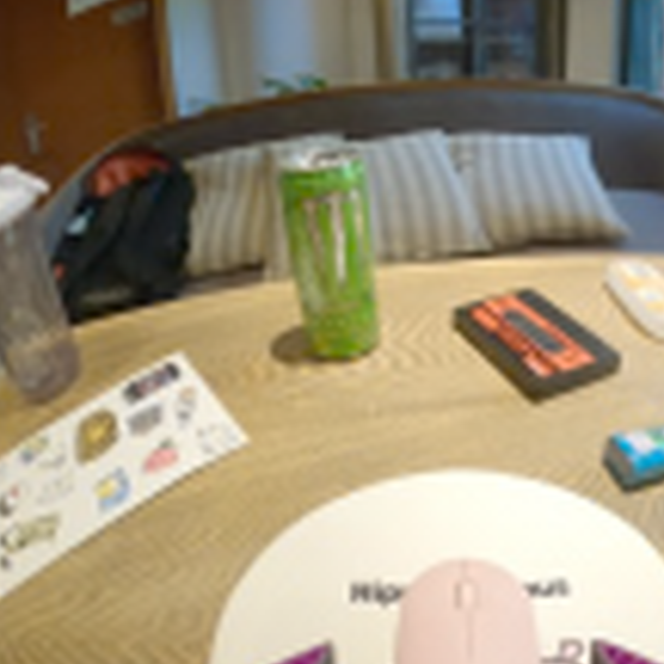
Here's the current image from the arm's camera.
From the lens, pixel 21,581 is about 28.0 cm away.
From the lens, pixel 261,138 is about 144.4 cm away.
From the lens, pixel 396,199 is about 113.8 cm away.
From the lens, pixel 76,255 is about 118.3 cm away.
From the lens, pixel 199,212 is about 130.1 cm away.
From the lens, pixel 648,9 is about 166.8 cm away.
